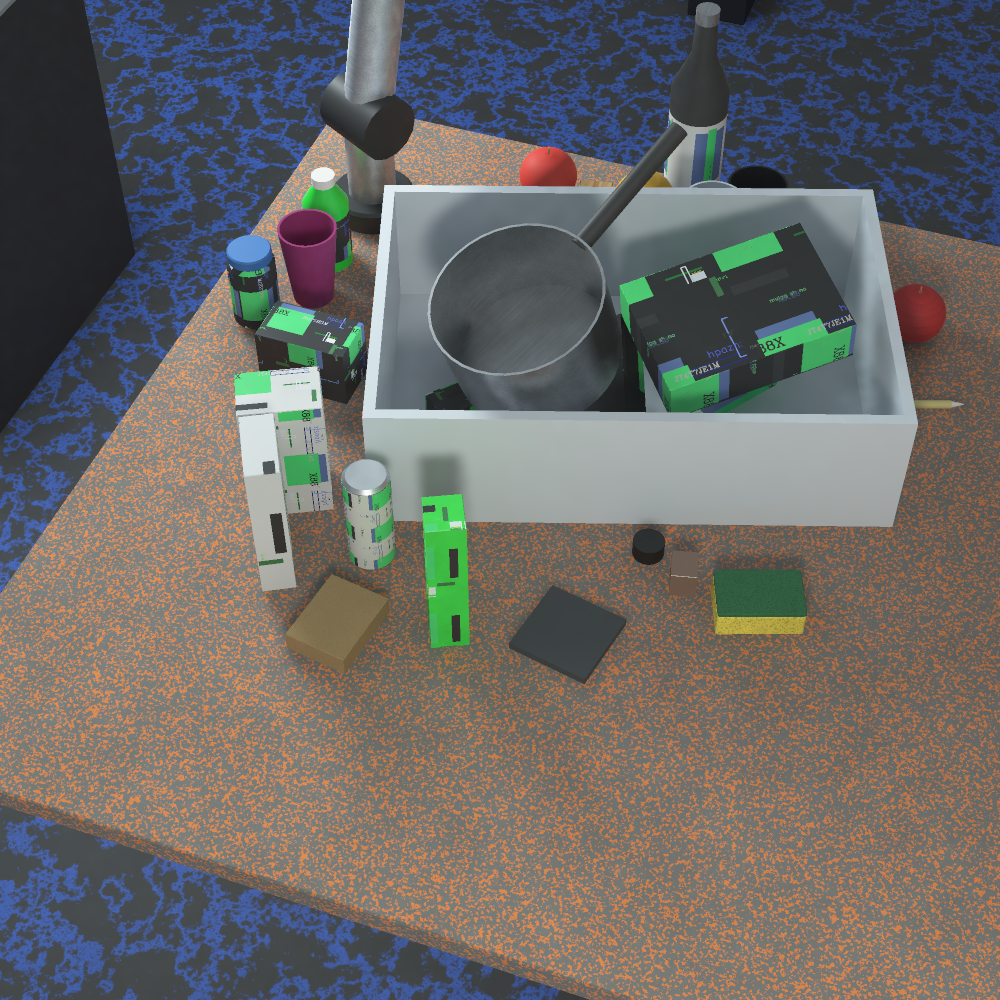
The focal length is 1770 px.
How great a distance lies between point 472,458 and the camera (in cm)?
196.1

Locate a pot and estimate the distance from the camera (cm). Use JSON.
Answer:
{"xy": [536, 308], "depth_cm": 205.7}

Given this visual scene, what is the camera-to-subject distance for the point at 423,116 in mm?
4027

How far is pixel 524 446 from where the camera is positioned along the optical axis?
1.945m

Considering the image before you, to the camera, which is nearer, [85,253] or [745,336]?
[745,336]

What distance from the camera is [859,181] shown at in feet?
12.692

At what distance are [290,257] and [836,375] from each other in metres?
0.696

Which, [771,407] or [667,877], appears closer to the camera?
[667,877]

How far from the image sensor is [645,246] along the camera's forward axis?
7.317 feet

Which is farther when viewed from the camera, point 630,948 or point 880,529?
point 880,529

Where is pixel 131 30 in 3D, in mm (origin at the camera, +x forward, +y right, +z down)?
(4256, -886, -1129)

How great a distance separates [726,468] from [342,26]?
103.48 inches

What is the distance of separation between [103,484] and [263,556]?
270mm

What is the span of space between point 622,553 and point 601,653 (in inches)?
5.94

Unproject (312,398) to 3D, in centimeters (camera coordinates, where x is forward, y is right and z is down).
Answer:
(193.8, -20.5, -11.1)

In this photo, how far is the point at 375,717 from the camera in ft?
6.108

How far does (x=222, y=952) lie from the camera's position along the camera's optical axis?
2655 millimetres

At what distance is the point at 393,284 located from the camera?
7.121 ft

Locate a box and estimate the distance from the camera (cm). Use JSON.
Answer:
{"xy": [293, 430], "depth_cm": 194.8}
